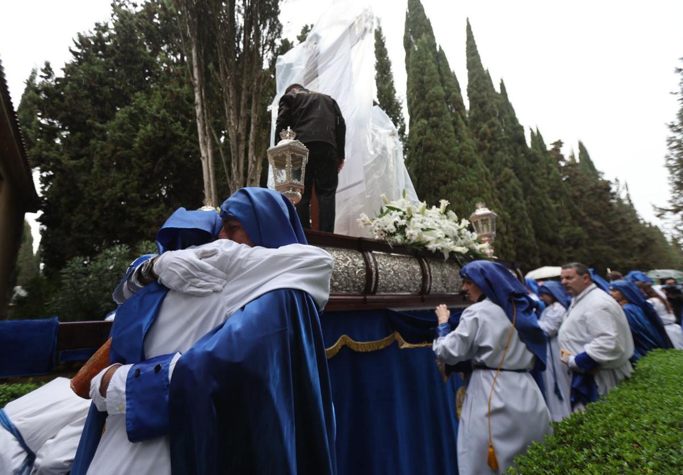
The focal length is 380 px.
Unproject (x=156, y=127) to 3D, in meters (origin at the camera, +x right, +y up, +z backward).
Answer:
(-5.22, 3.11, -10.62)

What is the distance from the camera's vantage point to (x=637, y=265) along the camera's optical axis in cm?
1972

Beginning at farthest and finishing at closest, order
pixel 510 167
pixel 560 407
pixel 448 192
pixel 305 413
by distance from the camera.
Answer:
pixel 510 167
pixel 448 192
pixel 560 407
pixel 305 413

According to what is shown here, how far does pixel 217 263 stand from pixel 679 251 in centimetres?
1182

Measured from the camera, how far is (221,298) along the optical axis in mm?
1329

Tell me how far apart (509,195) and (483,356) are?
666 inches

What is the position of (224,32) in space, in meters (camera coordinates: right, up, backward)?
(-2.54, 4.45, -8.16)

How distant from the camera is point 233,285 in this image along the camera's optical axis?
1342 millimetres

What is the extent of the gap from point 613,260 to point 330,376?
22145 millimetres

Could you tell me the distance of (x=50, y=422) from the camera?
1962mm

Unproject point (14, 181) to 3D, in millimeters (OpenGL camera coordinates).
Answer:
(-6913, 1179, -7941)

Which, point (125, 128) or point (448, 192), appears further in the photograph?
point (448, 192)

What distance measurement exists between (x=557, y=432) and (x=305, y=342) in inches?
74.5

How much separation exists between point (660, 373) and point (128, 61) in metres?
14.7

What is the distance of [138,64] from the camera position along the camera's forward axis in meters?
11.9

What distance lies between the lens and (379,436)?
9.41ft

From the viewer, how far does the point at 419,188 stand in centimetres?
1544

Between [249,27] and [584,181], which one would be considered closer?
[249,27]

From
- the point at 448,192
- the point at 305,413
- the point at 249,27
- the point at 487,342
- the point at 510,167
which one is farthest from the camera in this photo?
the point at 510,167

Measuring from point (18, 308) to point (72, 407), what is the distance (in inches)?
332

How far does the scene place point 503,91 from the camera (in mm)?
23203

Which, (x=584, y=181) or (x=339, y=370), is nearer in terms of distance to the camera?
(x=339, y=370)

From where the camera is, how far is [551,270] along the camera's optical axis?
1170 centimetres
